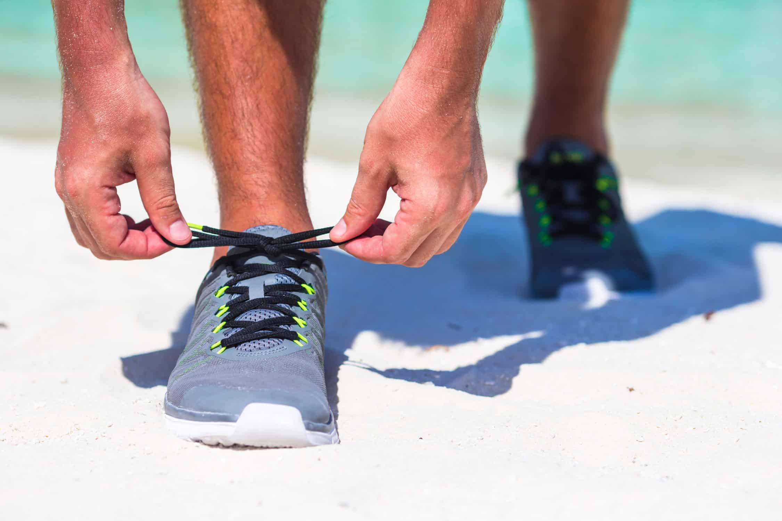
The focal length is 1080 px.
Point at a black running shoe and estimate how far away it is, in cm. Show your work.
Location: (576, 220)
Opposite edges: (543, 145), (615, 289)
Size in the image = √((615 - 543)² + (289 - 145)²) = 161 px
Actual size ≈ 14.9 cm
Distance from the camera = focal length · actual size / size in the image = 1080 · 14.9 / 161 = 100.0 cm
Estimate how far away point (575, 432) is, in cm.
63.5
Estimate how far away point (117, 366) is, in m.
0.743
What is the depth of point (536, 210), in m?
1.012
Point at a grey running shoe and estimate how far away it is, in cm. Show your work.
Location: (255, 345)
Opposite edges: (243, 444), (270, 225)
Size in the image = √((270 - 243)² + (444 - 225)²) = 221 px
Actual size ≈ 13.6 cm
Distance from the camera = focal length · actual size / size in the image = 1080 · 13.6 / 221 = 66.5 cm
